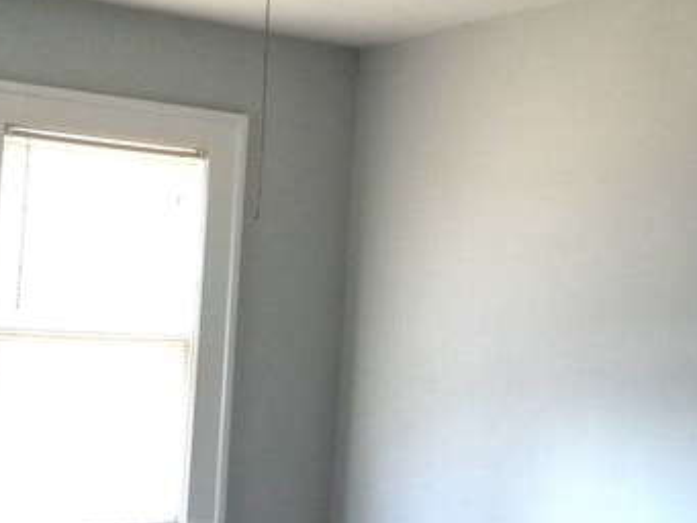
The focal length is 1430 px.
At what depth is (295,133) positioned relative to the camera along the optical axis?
521 centimetres

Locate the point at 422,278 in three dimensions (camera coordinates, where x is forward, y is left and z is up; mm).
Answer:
(4942, -255, -60)

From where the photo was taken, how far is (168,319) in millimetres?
4919

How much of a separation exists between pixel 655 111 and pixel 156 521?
7.12 ft

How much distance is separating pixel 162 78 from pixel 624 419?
1990 millimetres

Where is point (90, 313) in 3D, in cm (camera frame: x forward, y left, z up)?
(479, 84, -17)

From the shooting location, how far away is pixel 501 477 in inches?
178

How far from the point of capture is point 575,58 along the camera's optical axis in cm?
435

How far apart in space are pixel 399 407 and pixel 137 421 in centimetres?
89

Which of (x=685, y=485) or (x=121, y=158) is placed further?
(x=121, y=158)

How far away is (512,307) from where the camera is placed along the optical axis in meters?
4.53

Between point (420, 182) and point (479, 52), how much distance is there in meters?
0.52

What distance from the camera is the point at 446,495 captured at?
4738mm

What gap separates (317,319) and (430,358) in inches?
22.1

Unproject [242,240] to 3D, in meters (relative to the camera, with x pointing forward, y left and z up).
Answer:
(5.07, 0.37, 0.08)

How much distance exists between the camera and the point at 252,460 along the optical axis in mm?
5080

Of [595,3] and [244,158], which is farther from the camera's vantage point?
[244,158]

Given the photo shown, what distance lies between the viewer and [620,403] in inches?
161

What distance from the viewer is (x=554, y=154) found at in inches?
173

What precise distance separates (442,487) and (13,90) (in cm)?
190
